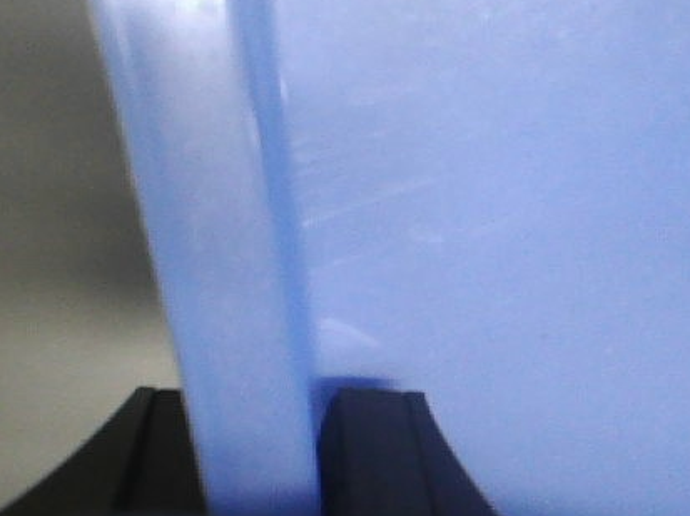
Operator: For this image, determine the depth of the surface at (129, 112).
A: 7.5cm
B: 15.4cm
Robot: A
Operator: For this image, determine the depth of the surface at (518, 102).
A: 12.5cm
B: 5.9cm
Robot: A
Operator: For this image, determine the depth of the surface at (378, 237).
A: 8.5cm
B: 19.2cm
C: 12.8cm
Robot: C
